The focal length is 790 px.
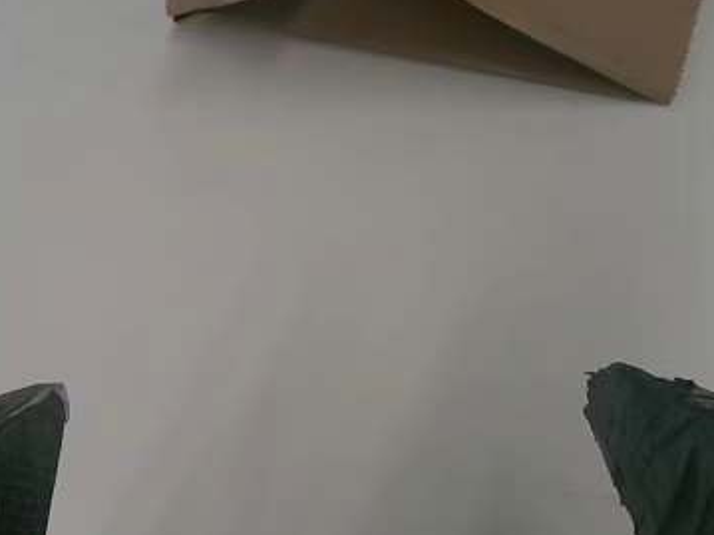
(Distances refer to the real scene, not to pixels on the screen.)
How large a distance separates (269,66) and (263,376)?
0.117m

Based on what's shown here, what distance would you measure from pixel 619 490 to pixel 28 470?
0.231 ft

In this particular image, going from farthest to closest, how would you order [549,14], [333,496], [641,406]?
1. [549,14]
2. [333,496]
3. [641,406]

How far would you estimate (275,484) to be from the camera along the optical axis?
0.174m

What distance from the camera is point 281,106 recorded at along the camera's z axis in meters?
0.251

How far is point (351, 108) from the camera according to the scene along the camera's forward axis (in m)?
0.245

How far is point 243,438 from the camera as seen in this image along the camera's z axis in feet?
0.598

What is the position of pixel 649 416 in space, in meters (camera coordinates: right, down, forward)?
(0.033, 0.017, 0.091)

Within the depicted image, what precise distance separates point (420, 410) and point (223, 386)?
4.9cm

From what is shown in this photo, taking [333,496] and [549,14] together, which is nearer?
[333,496]

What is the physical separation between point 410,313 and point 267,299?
0.038 metres

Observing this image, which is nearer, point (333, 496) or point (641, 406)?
point (641, 406)

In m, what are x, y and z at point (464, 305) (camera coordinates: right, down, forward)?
(0.026, 0.009, 0.195)

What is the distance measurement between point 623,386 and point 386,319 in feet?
0.331

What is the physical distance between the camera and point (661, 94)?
225 millimetres

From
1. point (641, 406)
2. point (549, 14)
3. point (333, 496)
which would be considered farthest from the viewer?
point (549, 14)

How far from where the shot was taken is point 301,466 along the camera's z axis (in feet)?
0.577

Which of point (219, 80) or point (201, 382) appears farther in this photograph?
point (219, 80)

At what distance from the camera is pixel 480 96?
238 millimetres

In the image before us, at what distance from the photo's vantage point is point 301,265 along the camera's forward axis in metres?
0.211

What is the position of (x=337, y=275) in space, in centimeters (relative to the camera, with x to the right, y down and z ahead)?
(-0.5, 0.2, 20.7)

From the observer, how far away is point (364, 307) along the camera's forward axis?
0.200m

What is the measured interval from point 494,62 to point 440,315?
0.088m
